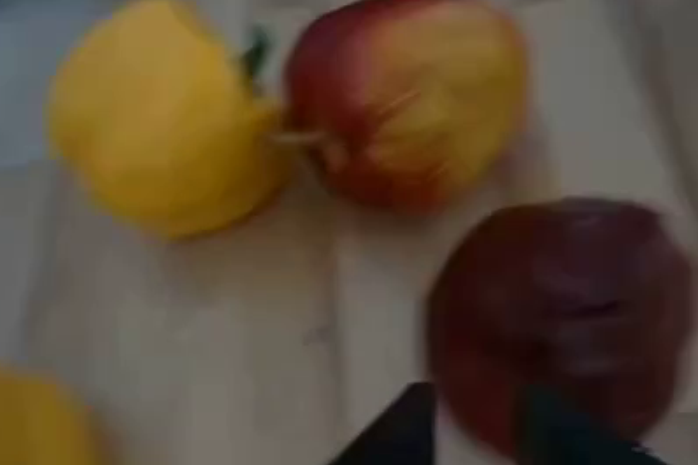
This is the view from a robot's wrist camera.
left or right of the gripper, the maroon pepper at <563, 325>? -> Right for the maroon pepper at <563, 325>.
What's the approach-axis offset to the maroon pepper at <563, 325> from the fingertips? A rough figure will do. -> 2 centimeters in the pointing direction.
